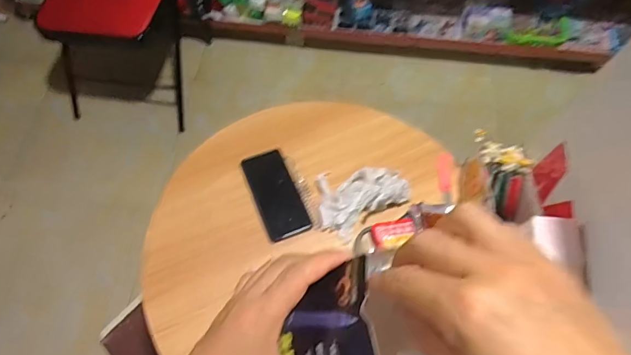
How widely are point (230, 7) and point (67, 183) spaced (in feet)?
2.957

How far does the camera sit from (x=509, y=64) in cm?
164.5

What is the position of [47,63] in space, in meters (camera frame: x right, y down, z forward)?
(-1.127, -0.478, 1.717)

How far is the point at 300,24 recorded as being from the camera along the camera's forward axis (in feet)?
5.391

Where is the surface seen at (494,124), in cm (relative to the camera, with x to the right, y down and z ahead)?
(65.2, -19.1, 165.4)

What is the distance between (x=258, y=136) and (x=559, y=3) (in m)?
1.347

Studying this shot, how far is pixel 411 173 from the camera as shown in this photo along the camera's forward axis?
0.762 m

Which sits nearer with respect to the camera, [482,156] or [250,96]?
[482,156]

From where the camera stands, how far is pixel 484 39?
63.89 inches

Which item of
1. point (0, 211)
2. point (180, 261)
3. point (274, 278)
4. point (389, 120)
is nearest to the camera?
point (274, 278)

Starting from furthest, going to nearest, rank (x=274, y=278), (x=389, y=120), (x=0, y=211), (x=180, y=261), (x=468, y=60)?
(x=468, y=60) → (x=0, y=211) → (x=389, y=120) → (x=180, y=261) → (x=274, y=278)

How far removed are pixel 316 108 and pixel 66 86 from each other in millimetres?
1199

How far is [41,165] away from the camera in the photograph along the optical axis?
135.2 cm

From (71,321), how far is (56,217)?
36.0 cm

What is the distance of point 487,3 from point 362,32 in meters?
0.449

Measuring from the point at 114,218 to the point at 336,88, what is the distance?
100.1 cm

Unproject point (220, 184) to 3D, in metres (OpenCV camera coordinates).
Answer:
(-0.164, 0.012, 0.725)

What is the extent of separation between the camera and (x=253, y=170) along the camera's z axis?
75.0 centimetres

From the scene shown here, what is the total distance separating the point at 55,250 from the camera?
139.5 cm

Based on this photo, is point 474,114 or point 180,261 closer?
point 180,261

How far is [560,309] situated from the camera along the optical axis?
18.8 cm

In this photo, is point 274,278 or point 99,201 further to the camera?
point 99,201

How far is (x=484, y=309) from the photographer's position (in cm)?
18.6
